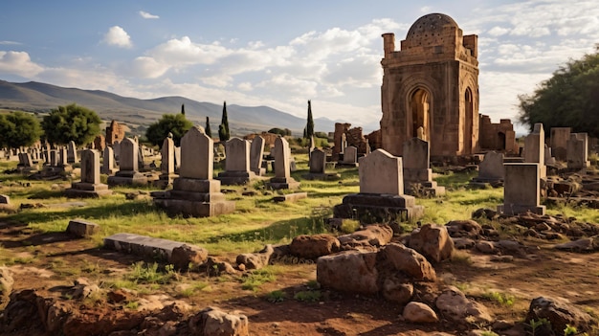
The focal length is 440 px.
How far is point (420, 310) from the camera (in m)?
4.082
